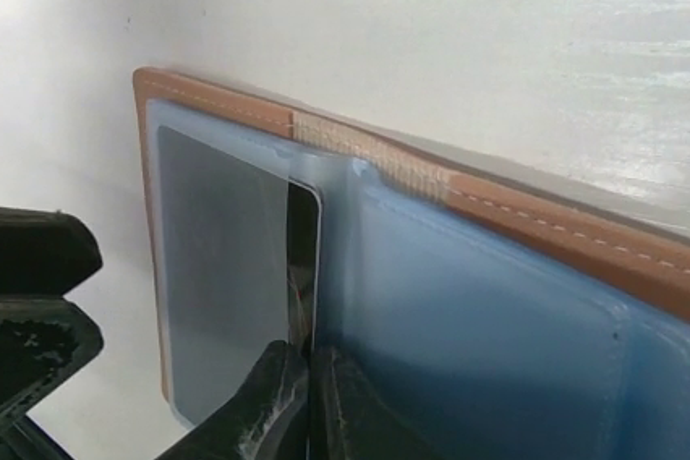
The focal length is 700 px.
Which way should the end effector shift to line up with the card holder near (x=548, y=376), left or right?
right
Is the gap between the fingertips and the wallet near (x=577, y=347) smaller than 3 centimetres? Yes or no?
no
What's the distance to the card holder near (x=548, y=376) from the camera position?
11.0 centimetres
